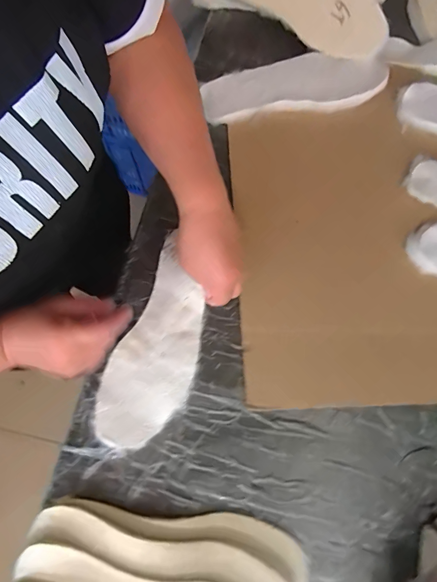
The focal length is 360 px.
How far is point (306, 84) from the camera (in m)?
0.529
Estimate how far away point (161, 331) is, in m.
0.428
